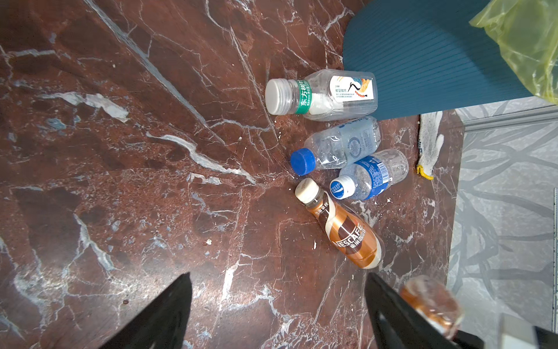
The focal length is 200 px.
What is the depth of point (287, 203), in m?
0.283
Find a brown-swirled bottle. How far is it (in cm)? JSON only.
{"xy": [341, 227], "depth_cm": 27.5}
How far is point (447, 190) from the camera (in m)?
0.615
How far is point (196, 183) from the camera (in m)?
0.216
